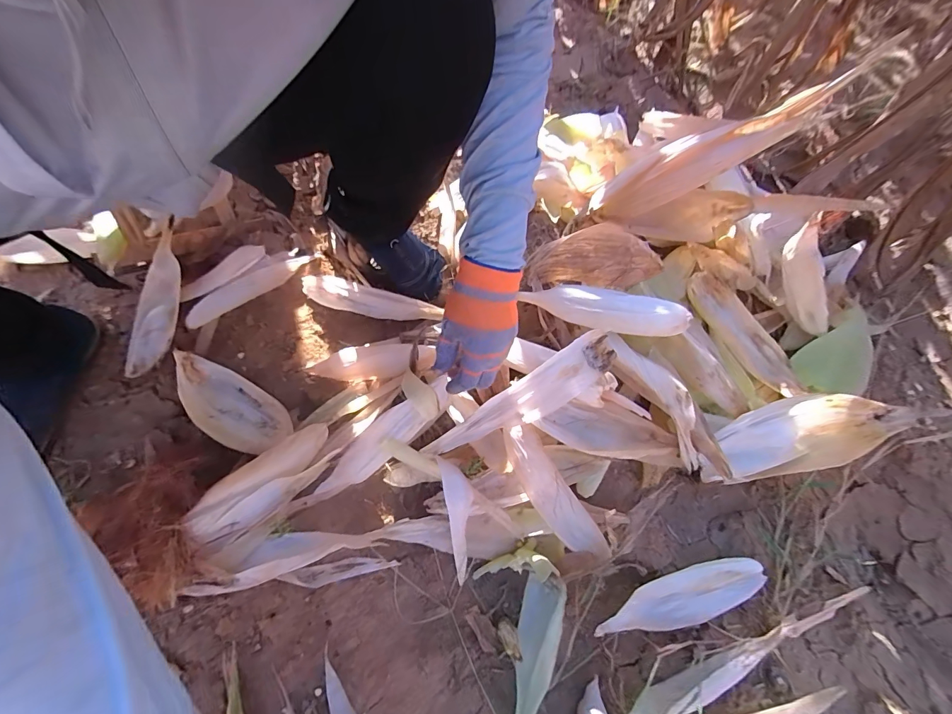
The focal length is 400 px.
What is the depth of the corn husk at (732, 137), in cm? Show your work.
Endpoints: (590, 212), (906, 33)
Real size ~ 46.1 cm
Size in the image = sqrt((906 - 590)**2 + (212 - 33)**2) = 363 px
Depth = focal length * real size / size in the image = 400 * 46.1 / 363 = 50.8 cm
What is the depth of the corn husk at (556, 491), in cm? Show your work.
Endpoints: (512, 425), (599, 557)
Real size ~ 18.8 cm
Size in the image = sqrt((599 - 512)**2 + (557 - 425)**2) = 158 px
Depth = focal length * real size / size in the image = 400 * 18.8 / 158 = 47.6 cm
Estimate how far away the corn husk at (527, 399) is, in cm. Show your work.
Endpoints: (432, 454), (605, 333)
Real size ~ 24.9 cm
Size in the image = sqrt((605 - 432)**2 + (454 - 333)**2) = 211 px
Depth = focal length * real size / size in the image = 400 * 24.9 / 211 = 47.2 cm
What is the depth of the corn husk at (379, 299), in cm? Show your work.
Endpoints: (302, 284), (441, 319)
Real size ~ 22.2 cm
Size in the image = sqrt((441 - 302)**2 + (319 - 284)**2) = 143 px
Depth = focal length * real size / size in the image = 400 * 22.2 / 143 = 62.1 cm
